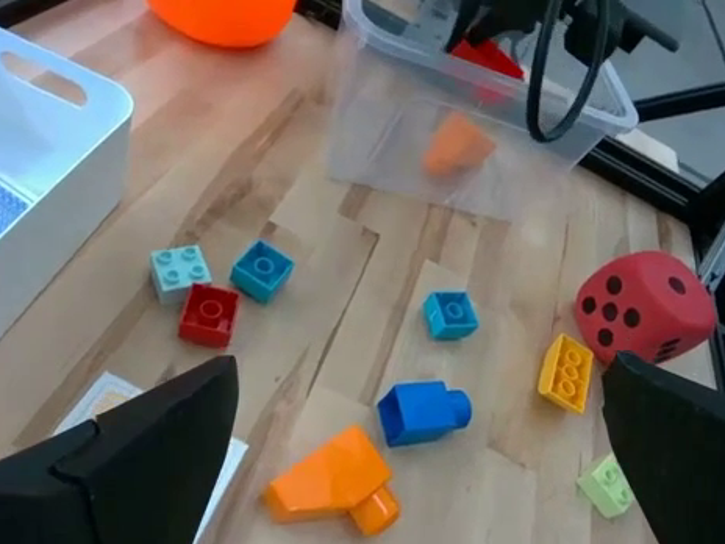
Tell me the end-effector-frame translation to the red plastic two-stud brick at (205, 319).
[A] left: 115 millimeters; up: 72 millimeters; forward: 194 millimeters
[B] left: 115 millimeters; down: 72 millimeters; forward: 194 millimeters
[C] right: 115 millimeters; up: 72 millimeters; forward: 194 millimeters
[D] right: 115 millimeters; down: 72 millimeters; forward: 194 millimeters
B
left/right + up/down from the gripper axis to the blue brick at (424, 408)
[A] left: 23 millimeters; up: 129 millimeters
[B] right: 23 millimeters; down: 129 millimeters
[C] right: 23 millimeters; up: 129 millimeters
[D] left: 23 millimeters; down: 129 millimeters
B
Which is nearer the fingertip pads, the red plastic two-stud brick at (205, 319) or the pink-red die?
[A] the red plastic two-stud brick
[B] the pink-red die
A
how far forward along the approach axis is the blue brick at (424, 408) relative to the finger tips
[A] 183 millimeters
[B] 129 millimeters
A
